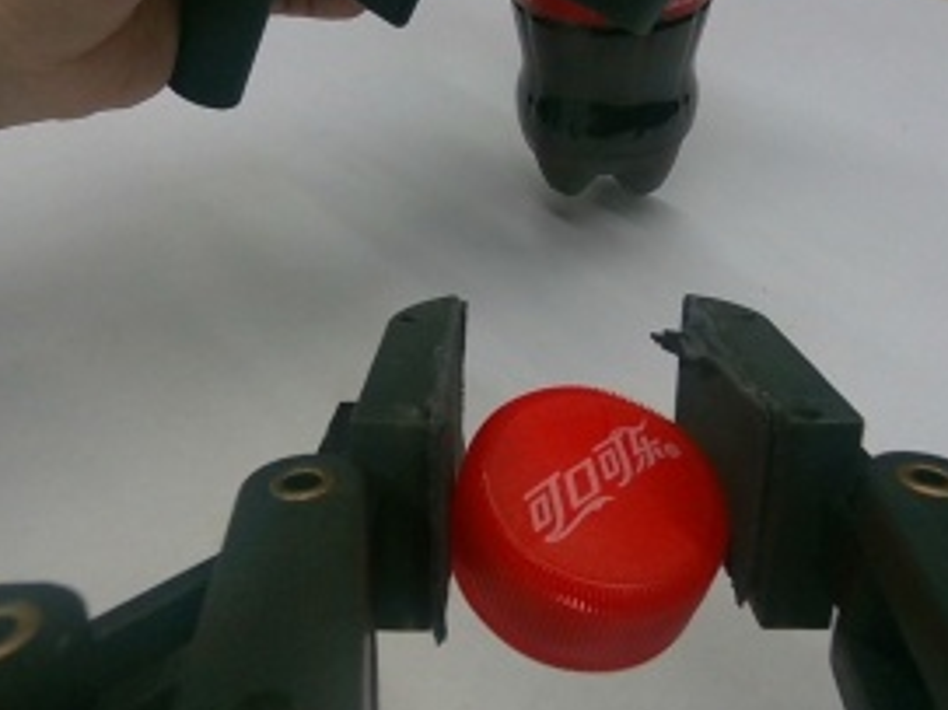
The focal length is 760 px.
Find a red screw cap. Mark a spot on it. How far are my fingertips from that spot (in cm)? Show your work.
Where the fingertips would meet: at (566, 358), depth ≈ 11.2 cm
Red screw cap: at (589, 526), depth ≈ 7.9 cm
Ahead = object depth - fingertip depth = 7.9 - 11.2 = -3.3 cm
Right of the fingertips ≈ 0.0 cm
Down from the fingertips ≈ 1.6 cm
Total distance = sqrt(ahead^2 + right^2 + down^2) = sqrt((-3.3)^2 + 0.0^2 + 1.6^2) = 3.7 cm
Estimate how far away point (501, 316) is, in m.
0.265
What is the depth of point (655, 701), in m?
0.183
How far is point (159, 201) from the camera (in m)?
0.323
